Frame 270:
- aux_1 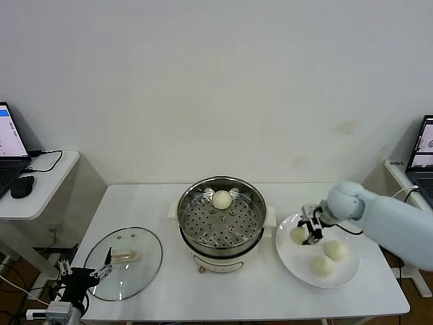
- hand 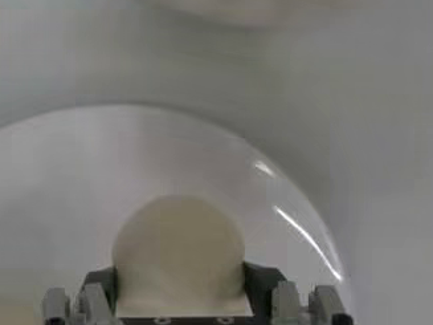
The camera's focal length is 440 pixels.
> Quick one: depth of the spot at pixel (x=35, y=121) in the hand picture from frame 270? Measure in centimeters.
Looks like 23.6 centimetres.
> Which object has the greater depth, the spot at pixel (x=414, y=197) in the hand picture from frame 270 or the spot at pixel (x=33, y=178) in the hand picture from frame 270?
The spot at pixel (x=414, y=197) in the hand picture from frame 270 is the farther one.
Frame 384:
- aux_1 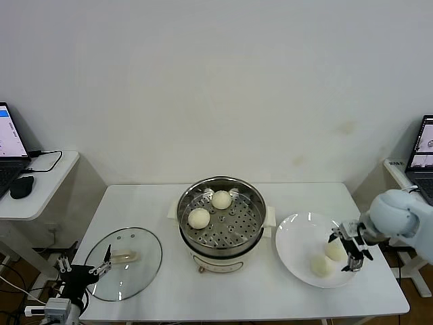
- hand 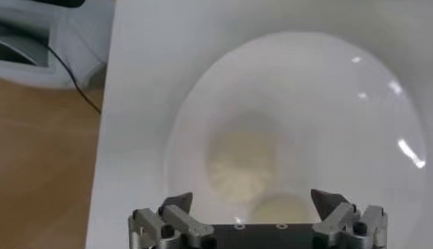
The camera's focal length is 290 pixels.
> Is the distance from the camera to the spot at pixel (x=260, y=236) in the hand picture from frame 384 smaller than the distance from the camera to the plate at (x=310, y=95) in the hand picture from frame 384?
yes
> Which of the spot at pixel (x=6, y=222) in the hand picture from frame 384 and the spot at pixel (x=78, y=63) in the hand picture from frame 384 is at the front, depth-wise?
The spot at pixel (x=78, y=63) in the hand picture from frame 384 is nearer.
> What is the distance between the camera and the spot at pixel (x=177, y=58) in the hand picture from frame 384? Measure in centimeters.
Estimated at 33.8 centimetres.
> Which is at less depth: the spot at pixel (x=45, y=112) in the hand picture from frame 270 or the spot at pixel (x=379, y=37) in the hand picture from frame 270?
The spot at pixel (x=45, y=112) in the hand picture from frame 270, by the look of it.
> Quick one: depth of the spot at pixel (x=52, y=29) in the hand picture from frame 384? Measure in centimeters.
84.1 centimetres from the camera.
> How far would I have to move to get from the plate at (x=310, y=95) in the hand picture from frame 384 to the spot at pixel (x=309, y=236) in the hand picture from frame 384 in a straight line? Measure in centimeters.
22.0 centimetres
